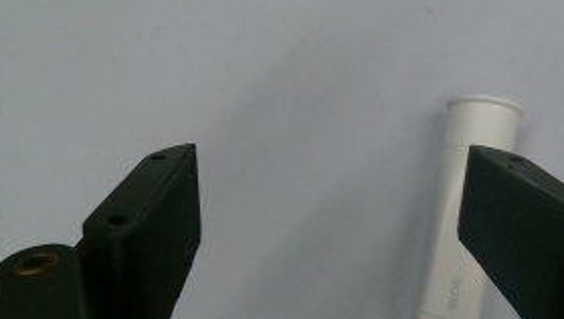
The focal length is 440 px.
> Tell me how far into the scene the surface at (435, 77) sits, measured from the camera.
17.8 centimeters
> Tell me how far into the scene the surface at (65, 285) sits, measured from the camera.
6.4 centimeters
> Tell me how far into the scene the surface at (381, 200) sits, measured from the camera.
17.4 centimeters
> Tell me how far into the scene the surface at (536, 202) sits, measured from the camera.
7.9 centimeters
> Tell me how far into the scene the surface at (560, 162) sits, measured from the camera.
16.0 centimeters
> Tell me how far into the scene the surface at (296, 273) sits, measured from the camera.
17.7 centimeters
